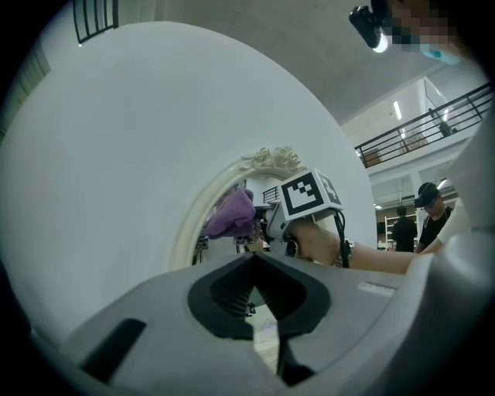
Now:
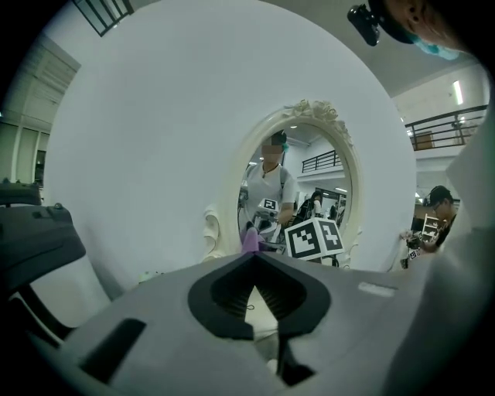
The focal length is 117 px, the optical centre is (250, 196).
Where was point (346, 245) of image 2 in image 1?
hidden
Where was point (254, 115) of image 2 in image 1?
[205, 171]
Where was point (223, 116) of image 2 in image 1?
[164, 173]
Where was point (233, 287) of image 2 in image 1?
on the gripper
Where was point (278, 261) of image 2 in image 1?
on the gripper
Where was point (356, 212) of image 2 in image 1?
hidden
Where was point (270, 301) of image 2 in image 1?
on the gripper
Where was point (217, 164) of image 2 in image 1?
[158, 241]
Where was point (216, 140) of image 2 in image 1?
[154, 207]
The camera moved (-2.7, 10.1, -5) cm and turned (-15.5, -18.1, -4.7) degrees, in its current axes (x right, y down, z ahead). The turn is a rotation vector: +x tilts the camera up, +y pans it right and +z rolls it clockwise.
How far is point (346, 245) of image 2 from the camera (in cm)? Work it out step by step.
Match in image 1: hidden, so can't triangulate
Depth by eye ≈ 39.3 cm
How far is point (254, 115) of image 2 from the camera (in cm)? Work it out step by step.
Match in image 1: (205, 171)
Lens distortion: too large to triangulate
Depth by eye ≈ 29.7 cm
